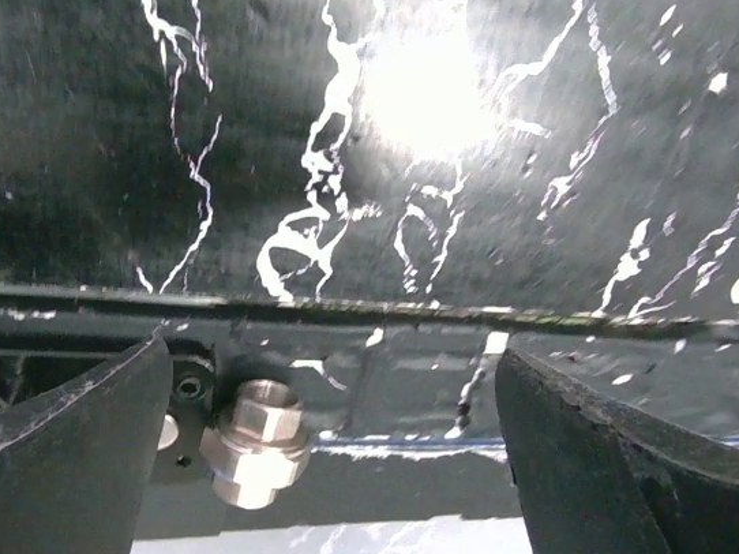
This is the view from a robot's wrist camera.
1. Is your hand currently to the left of the silver hex fitting? Answer yes or no.
No
2. Along the camera's axes, how far is it from the silver hex fitting at pixel (257, 441) to the nut at pixel (269, 407) in each of left/right, up/down and forward/back? Answer in mm. Positive means right and down and forward.
4, -12, 3
